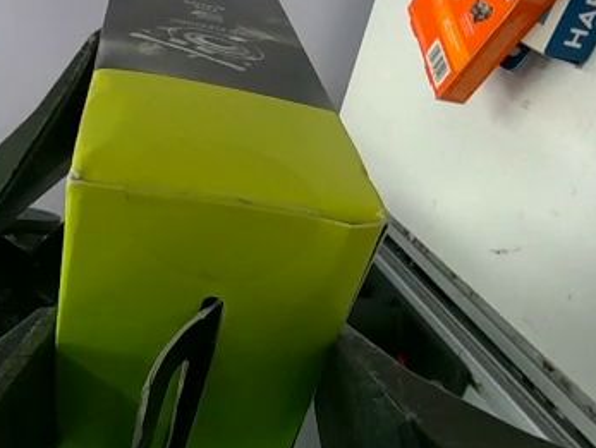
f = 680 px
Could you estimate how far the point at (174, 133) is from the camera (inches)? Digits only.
4.8
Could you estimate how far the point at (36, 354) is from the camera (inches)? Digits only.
4.4
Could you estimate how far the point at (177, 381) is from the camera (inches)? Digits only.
4.9
